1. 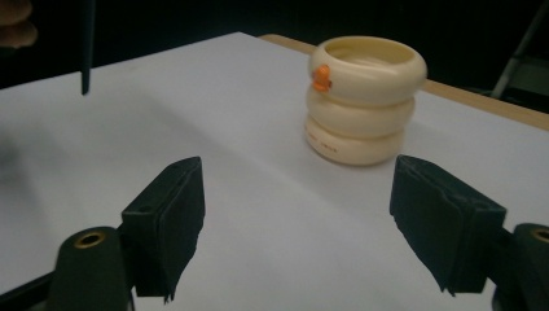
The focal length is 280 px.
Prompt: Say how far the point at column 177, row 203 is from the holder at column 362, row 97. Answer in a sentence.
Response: As the crow flies, the point at column 177, row 203 to the holder at column 362, row 97 is 19.2 cm.

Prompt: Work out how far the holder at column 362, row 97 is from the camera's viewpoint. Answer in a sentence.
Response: The depth of the holder at column 362, row 97 is 22.7 cm.

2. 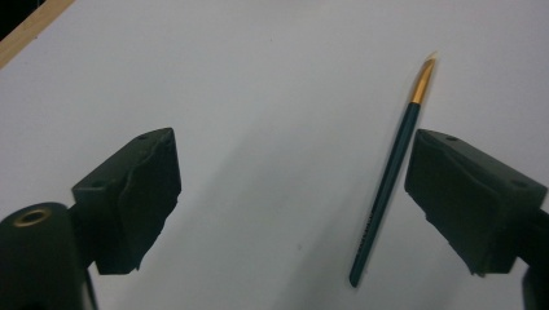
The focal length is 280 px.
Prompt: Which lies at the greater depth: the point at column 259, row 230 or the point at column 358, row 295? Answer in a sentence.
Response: Checking the point at column 259, row 230 against the point at column 358, row 295, the farther from the camera turns out to be the point at column 259, row 230.

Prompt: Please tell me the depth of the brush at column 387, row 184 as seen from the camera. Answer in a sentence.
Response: From the viewpoint of this photo, the brush at column 387, row 184 is 15.9 cm away.

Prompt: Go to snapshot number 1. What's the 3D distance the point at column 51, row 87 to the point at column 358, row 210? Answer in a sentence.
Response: The Euclidean distance from the point at column 51, row 87 to the point at column 358, row 210 measures 46.4 cm.

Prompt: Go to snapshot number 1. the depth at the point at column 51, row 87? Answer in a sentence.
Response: The distance from the camera to the point at column 51, row 87 is 41.5 cm.

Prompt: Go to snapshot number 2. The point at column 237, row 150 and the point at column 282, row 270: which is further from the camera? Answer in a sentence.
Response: Of the point at column 237, row 150 and the point at column 282, row 270, the one sitting further away is the point at column 237, row 150.

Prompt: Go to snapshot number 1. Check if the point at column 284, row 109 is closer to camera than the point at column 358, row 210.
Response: nope

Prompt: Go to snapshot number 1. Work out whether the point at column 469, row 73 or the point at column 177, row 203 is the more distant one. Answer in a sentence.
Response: Measured from the camera, the farther of the point at column 469, row 73 and the point at column 177, row 203 is the point at column 469, row 73.

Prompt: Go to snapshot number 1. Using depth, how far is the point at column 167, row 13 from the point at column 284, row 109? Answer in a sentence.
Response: The vector from the point at column 167, row 13 to the point at column 284, row 109 has a length of 87.0 cm.

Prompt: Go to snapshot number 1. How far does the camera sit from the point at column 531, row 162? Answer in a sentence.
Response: Relative to the camera, the point at column 531, row 162 sits at a depth of 28.6 cm.

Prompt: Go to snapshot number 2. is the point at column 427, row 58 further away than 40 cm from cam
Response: nope

